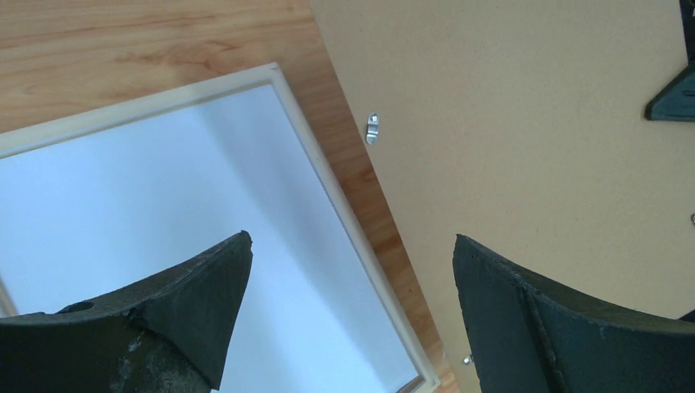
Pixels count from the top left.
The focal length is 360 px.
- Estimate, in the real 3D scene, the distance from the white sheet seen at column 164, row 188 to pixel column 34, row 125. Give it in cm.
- 12.3 cm.
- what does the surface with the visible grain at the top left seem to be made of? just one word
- wood
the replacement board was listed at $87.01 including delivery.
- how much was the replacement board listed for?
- it was listed at $87.01.
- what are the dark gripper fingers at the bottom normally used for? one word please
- gripping
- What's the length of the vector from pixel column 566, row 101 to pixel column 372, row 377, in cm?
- 35.1 cm.
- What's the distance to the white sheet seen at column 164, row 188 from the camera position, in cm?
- 36.3 cm.
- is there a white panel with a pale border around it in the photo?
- yes, there's one lying on the left side.
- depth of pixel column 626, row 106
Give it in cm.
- 31.1 cm.
